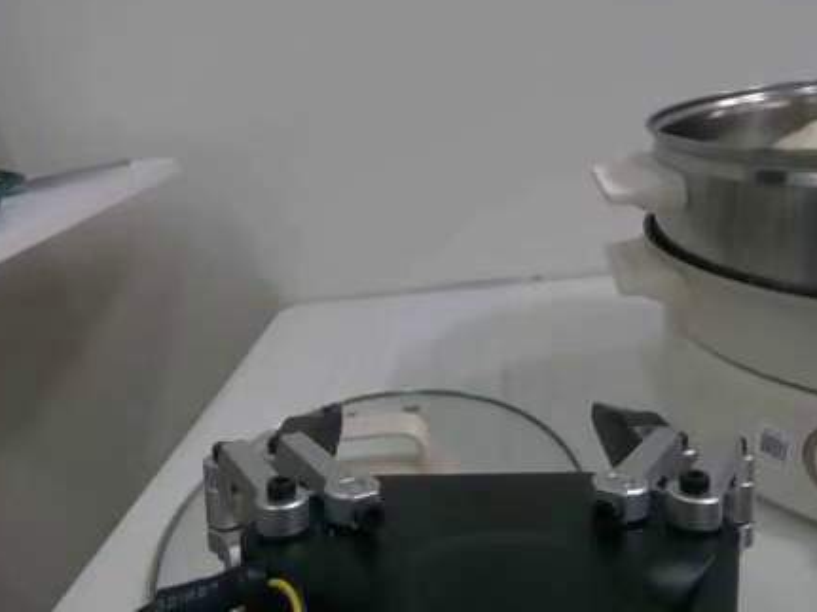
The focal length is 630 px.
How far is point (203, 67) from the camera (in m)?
0.697
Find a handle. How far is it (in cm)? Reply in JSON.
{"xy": [643, 184], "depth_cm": 36.6}
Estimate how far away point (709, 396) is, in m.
0.380
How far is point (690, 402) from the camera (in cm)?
40.1
